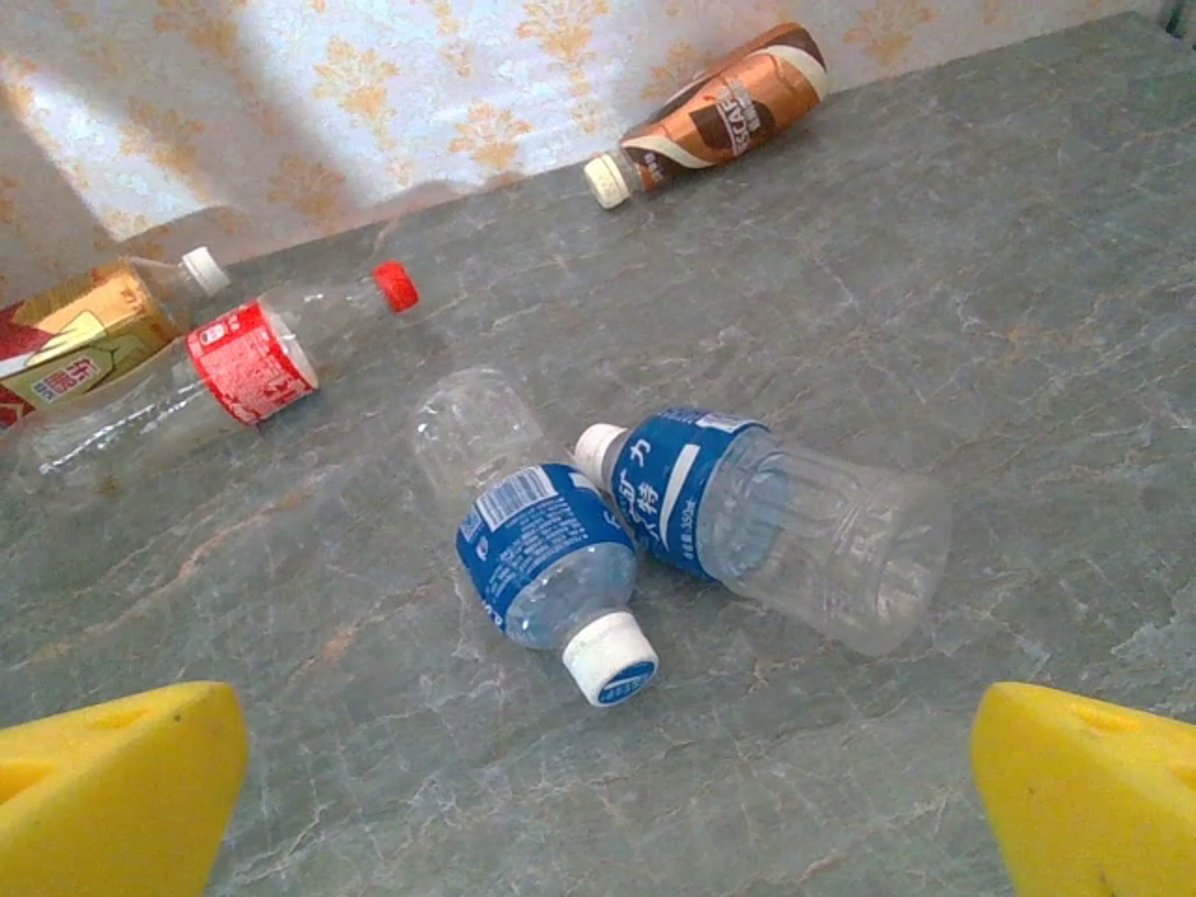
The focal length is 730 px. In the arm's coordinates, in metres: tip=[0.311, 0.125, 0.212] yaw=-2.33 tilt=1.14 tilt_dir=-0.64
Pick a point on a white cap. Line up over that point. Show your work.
White cap: at (612, 662)
Going straight down, the gripper lands: below the picture
Gap right in the picture ≈ -0.038 m
Gap up in the picture ≈ 0.069 m
Picture right, in the arm's axes = (cos(yaw), sin(yaw)) = (cos(-2.33), sin(-2.33)) = (-0.688, -0.725)
Picture up, in the arm's axes = (-sin(yaw), cos(yaw)) = (0.725, -0.688)
Move = gap right · picture right + gap up · picture up = -0.038 · (-0.688, -0.725) + 0.069 · (0.725, -0.688) = (0.076, -0.020) m
Target = tip + move = (0.311, 0.125) + (0.076, -0.020) = (0.387, 0.105) m
Distance to move = √(0.076² + (-0.020)²) = 0.079 m
Lined up before moving (within 0.02 m)? 0.079 ≥ 0.02, so no
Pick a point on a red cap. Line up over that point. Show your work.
Red cap: at (393, 279)
Going straight down, the gripper lands: below the picture
Gap right in the picture ≈ -0.168 m
Gap up in the picture ≈ 0.314 m
Picture right, in the arm's axes = (cos(yaw), sin(yaw)) = (cos(-2.33), sin(-2.33)) = (-0.688, -0.725)
Picture up, in the arm's axes = (-sin(yaw), cos(yaw)) = (0.725, -0.688)
Move = gap right · picture right + gap up · picture up = -0.168 · (-0.688, -0.725) + 0.314 · (0.725, -0.688) = (0.343, -0.094) m
Target = tip + move = (0.311, 0.125) + (0.343, -0.094) = (0.654, 0.031) m
Distance to move = √(0.343² + (-0.094)²) = 0.356 m
Lined up before moving (within 0.02 m)? 0.356 ≥ 0.02, so no
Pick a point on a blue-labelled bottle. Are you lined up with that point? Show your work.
Blue-labelled bottle: at (828, 541)
Going straight down, the gripper lands: below the picture
Gap right in the picture ≈ 0.042 m
Gap up in the picture ≈ 0.092 m
Picture right, in the arm's axes = (cos(yaw), sin(yaw)) = (cos(-2.33), sin(-2.33)) = (-0.688, -0.725)
Picture up, in the arm's axes = (-sin(yaw), cos(yaw)) = (0.725, -0.688)
Move = gap right · picture right + gap up · picture up = 0.042 · (-0.688, -0.725) + 0.092 · (0.725, -0.688) = (0.038, -0.094) m
Target = tip + move = (0.311, 0.125) + (0.038, -0.094) = (0.349, 0.031) m
Distance to move = √(0.038² + (-0.094)²) = 0.101 m
Lined up (within 0.02 m)? 0.101 ≥ 0.02, so no
